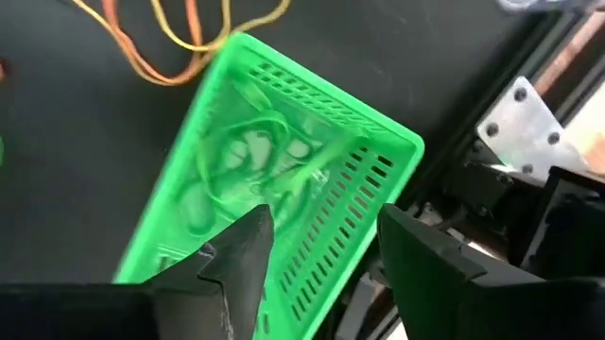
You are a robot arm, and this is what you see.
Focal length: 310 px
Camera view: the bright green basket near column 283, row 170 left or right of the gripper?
left
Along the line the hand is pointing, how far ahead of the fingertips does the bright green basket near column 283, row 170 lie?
about 92 mm
